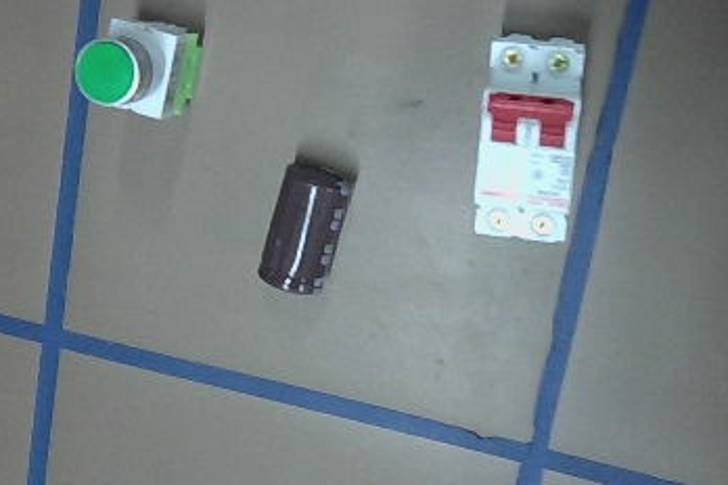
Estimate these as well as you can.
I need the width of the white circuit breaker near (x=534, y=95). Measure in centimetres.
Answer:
3.9 cm
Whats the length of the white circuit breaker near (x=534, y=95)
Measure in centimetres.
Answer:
8.1 cm
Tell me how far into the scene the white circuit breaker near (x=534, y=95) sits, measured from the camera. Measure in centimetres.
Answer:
38.9 cm
